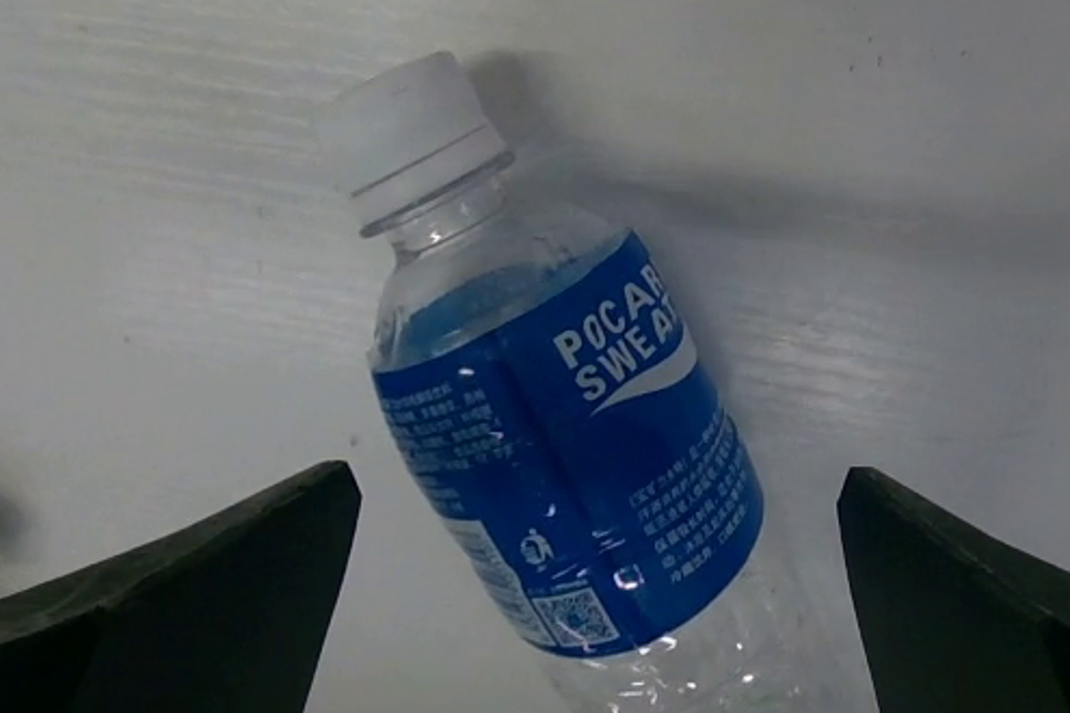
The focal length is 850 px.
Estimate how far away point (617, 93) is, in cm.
18.0
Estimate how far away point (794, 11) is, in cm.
17.2
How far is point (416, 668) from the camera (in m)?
0.255
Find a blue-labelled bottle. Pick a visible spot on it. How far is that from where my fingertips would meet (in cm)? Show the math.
Where the fingertips would meet: pixel (593, 485), depth ≈ 14.9 cm
Blue-labelled bottle: pixel (567, 435), depth ≈ 14.7 cm
Forward = object depth - fingertip depth = 14.7 - 14.9 = -0.2 cm
Right of the fingertips ≈ -0.4 cm
Down from the fingertips ≈ -0.9 cm
Straight-line distance = √(forward² + right² + down²) = √((-0.2)² + (-0.4)² + (-0.9)²) = 1.0 cm
